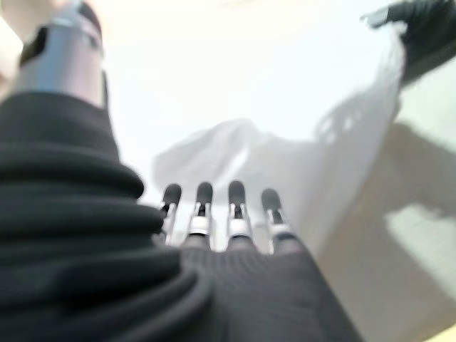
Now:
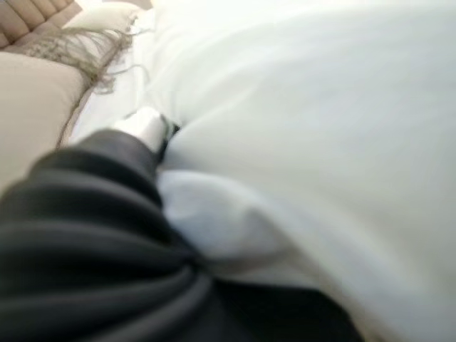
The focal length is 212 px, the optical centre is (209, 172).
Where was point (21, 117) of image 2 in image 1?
out of view
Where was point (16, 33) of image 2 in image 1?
out of view
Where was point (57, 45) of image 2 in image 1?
out of view
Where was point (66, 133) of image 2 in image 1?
out of view
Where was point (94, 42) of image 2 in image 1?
out of view
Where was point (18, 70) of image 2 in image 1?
out of view
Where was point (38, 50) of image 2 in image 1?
out of view
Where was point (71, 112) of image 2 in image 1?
out of view
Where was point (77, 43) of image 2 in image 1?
out of view
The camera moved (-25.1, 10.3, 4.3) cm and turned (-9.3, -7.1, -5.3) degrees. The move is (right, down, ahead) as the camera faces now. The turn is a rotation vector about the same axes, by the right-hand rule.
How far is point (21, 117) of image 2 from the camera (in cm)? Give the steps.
In image 1: out of view, so can't triangulate
Depth ≈ 54.8 cm
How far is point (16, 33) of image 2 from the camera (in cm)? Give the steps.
In image 1: out of view, so can't triangulate
Depth ≈ 94.6 cm
